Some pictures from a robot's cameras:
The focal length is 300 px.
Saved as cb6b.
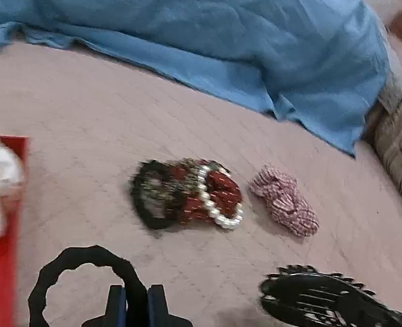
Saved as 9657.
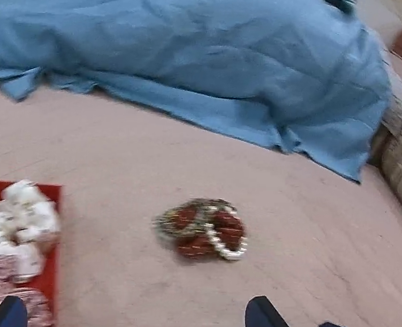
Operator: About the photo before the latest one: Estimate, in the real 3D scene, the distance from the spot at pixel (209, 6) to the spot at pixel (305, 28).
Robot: Straight-line distance, the spot at pixel (209, 6) to the spot at pixel (305, 28): 0.197 meters.
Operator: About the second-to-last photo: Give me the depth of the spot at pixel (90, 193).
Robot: The spot at pixel (90, 193) is at a depth of 0.245 meters.
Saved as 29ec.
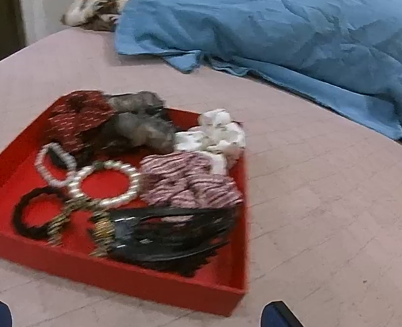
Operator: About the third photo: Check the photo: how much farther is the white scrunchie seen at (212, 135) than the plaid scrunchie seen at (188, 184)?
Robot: Taking the plaid scrunchie seen at (188, 184) as the reference, the white scrunchie seen at (212, 135) is farther away by 0.070 meters.
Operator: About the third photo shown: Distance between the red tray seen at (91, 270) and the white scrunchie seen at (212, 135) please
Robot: The real-world distance between the red tray seen at (91, 270) and the white scrunchie seen at (212, 135) is approximately 0.197 meters.
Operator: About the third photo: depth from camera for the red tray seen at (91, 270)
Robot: Relative to the camera, the red tray seen at (91, 270) sits at a depth of 0.178 meters.
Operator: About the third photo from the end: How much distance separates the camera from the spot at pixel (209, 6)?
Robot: The z-distance from the camera to the spot at pixel (209, 6) is 0.475 meters.
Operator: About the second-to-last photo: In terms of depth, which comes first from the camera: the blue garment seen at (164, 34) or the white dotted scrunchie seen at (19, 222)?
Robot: Between the white dotted scrunchie seen at (19, 222) and the blue garment seen at (164, 34), the nearer to the camera turns out to be the white dotted scrunchie.
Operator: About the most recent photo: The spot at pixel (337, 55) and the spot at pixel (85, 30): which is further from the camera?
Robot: Of the spot at pixel (337, 55) and the spot at pixel (85, 30), the one with the larger depth is the spot at pixel (85, 30).
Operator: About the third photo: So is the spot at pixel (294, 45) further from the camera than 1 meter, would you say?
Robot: No
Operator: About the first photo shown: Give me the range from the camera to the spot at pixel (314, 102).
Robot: The camera depth at the spot at pixel (314, 102) is 0.637 meters.
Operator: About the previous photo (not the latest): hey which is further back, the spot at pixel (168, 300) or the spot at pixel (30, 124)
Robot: In terms of distance to the camera, between the spot at pixel (168, 300) and the spot at pixel (30, 124) the larger belongs to the spot at pixel (30, 124).
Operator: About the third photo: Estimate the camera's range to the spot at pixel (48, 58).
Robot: The photo places the spot at pixel (48, 58) at a depth of 0.589 meters.
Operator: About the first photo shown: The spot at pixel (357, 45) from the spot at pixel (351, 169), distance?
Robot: Measured in 3D, the distance from the spot at pixel (357, 45) to the spot at pixel (351, 169) is 0.287 meters.
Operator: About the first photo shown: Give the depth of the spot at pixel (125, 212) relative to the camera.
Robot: From where the picture was taken, the spot at pixel (125, 212) is about 0.247 meters away.
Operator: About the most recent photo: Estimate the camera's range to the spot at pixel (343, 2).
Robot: The camera is separated from the spot at pixel (343, 2) by 0.552 meters.
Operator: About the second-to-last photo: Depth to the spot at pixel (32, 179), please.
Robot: The spot at pixel (32, 179) is at a depth of 0.304 meters.
